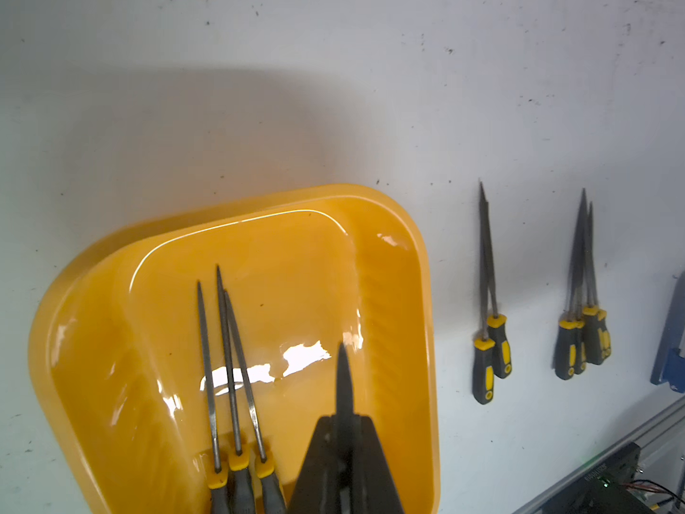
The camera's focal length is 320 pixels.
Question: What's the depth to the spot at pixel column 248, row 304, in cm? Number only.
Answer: 20.2

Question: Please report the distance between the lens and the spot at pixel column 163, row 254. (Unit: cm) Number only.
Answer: 17.7

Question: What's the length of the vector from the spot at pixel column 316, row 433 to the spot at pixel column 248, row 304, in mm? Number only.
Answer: 127

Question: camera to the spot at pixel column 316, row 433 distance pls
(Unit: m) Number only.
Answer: 0.087

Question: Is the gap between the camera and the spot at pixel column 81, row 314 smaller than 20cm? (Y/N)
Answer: Y

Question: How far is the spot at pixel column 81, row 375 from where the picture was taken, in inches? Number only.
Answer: 5.2

